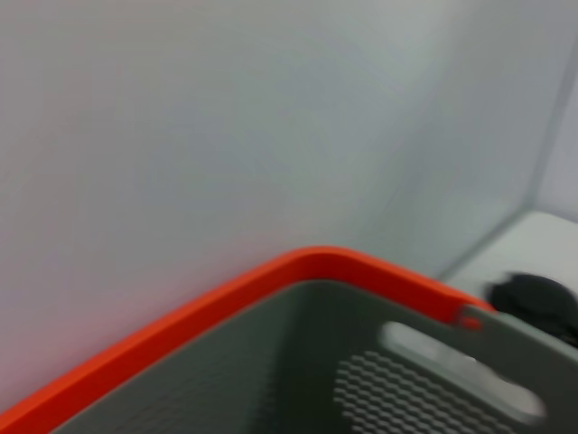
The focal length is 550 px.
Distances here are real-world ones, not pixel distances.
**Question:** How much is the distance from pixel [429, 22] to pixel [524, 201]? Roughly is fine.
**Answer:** ~0.46 m.

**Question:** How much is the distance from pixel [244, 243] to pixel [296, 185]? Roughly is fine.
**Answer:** ~0.06 m.

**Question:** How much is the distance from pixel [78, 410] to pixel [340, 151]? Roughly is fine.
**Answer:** ~0.26 m.

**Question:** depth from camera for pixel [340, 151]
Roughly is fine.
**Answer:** ~0.43 m.

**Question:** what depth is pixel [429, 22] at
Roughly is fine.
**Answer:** ~0.45 m.

